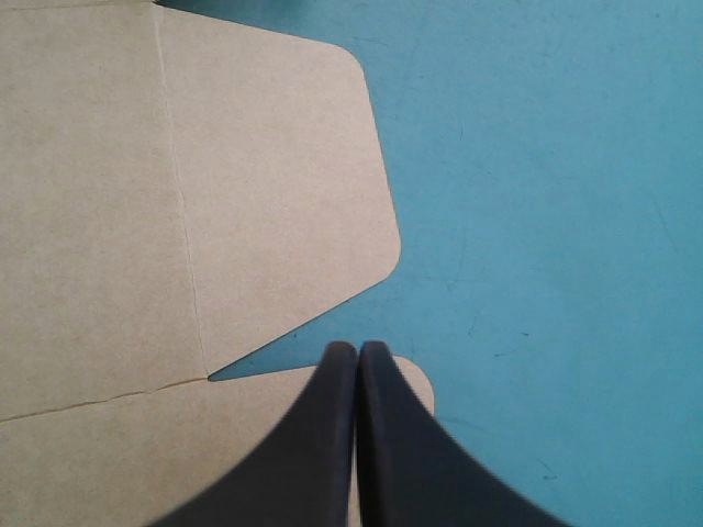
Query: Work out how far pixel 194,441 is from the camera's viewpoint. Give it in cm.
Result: Around 22.3 centimetres
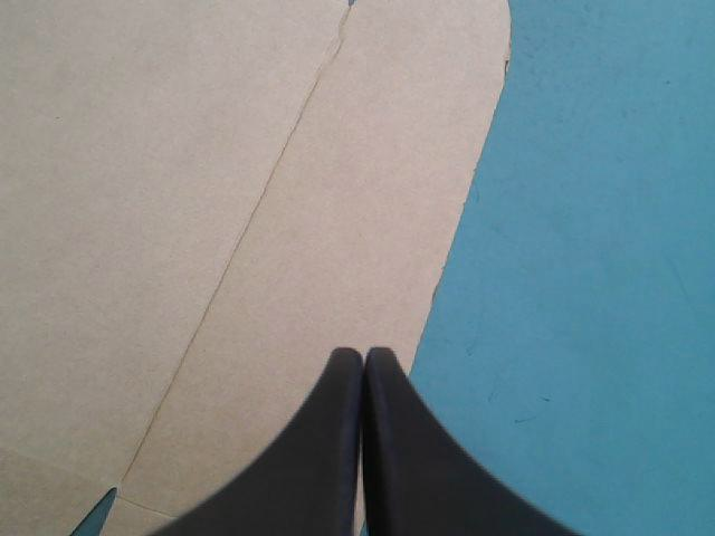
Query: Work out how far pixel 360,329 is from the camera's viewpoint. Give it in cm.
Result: Around 26.2 centimetres
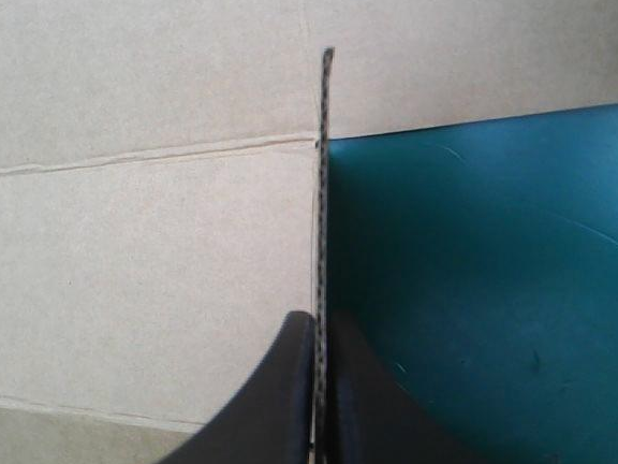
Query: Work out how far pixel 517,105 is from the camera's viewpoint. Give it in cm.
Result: Around 15.7 centimetres
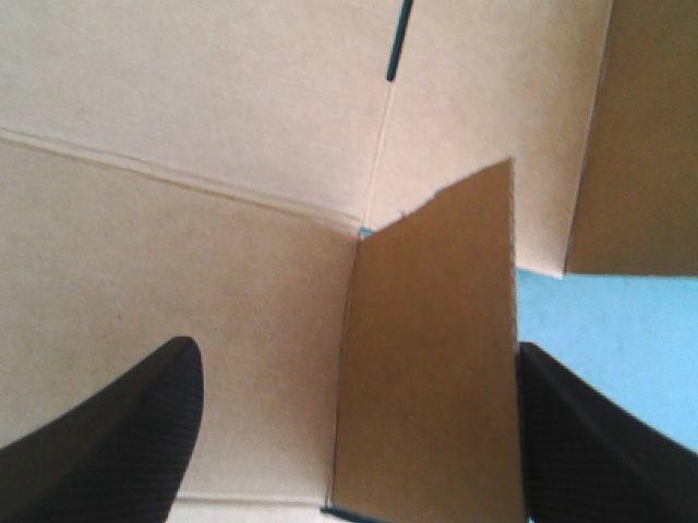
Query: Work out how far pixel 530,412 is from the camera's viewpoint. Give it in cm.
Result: Around 10.6 centimetres
